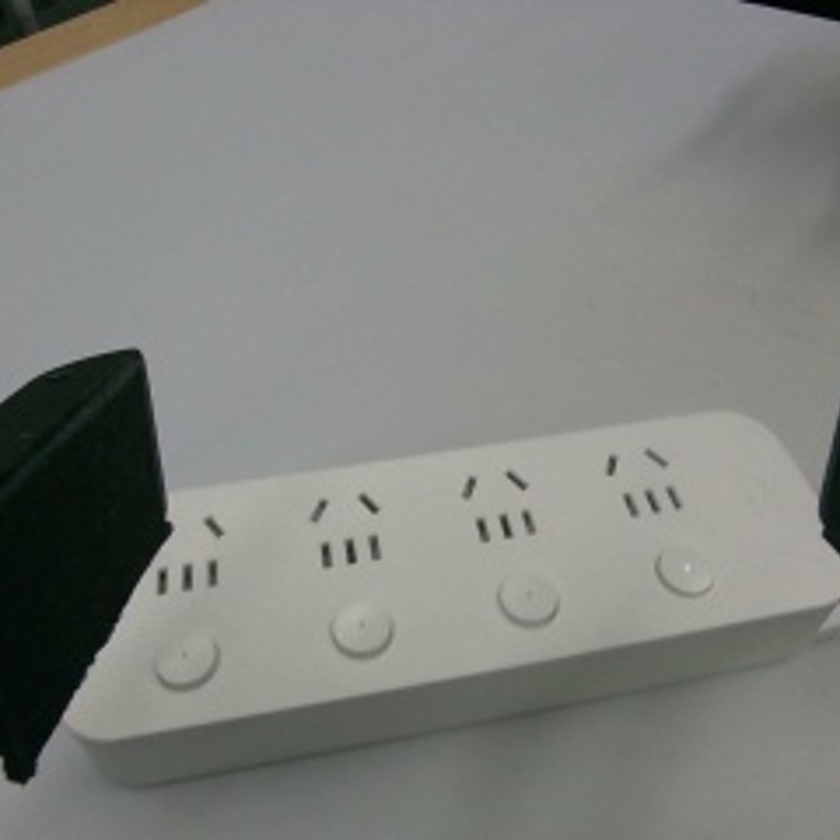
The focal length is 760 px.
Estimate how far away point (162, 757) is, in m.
0.180
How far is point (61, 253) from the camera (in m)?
0.343
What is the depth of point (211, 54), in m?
0.483
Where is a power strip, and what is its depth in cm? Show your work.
Pixel: (390, 600)
Endpoints: (426, 456), (476, 717)
Apparent span = √((476 - 426)² + (717 - 456)²) = 266 px
True span ≈ 7.2 cm
Distance = focal length · true span / apparent span = 760 · 7.2 / 266 = 20.6 cm
